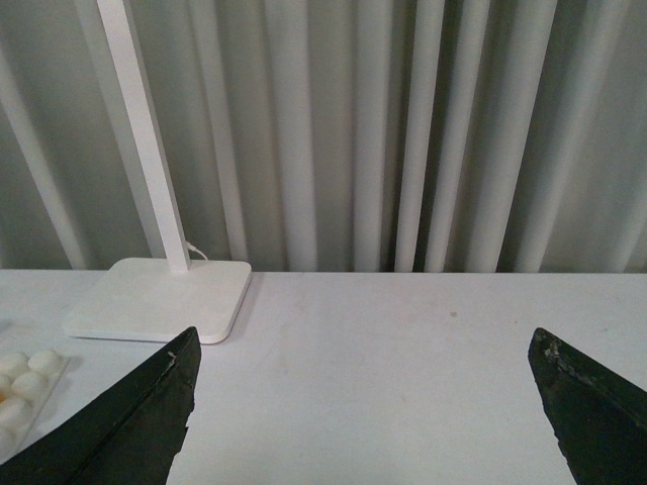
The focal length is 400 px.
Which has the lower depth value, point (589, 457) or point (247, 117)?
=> point (589, 457)
